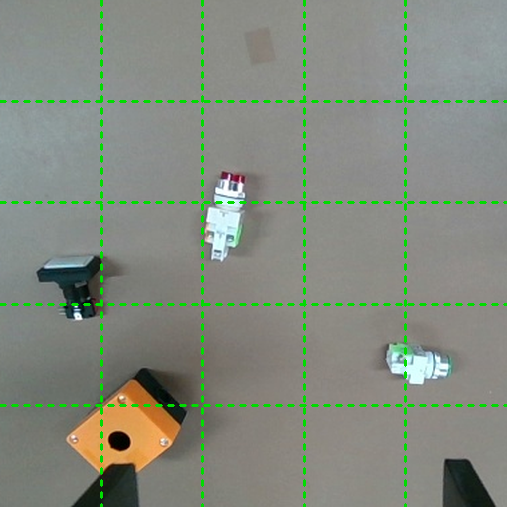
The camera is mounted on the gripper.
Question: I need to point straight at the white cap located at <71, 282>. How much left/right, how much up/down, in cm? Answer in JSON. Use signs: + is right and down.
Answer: {"right_cm": -23.2, "down_cm": -3.0}

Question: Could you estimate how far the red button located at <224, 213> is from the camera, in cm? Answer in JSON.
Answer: {"answer_cm": 48.5}

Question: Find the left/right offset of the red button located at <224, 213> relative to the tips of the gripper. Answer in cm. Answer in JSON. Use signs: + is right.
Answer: {"right_cm": -8.5}

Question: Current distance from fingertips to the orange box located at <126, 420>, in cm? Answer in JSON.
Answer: {"answer_cm": 37.6}

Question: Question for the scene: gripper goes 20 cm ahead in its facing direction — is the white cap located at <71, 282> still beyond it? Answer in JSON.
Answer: {"answer": true}

